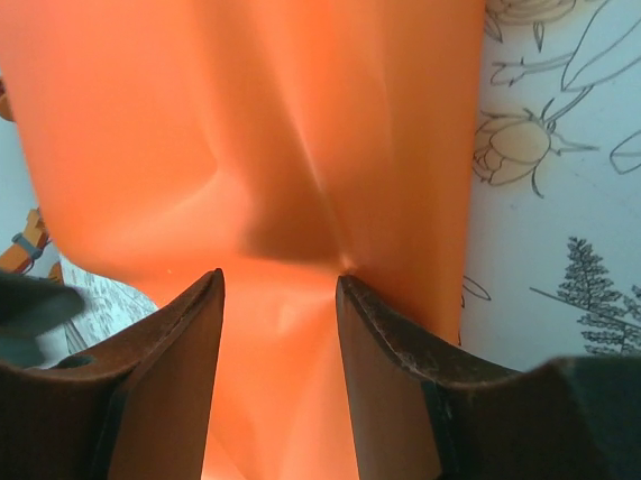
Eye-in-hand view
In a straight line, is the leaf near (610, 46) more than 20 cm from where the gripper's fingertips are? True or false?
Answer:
False
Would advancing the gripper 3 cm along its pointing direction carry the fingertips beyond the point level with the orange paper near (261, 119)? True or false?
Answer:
False
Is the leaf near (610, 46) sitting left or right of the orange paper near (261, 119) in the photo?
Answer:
Right
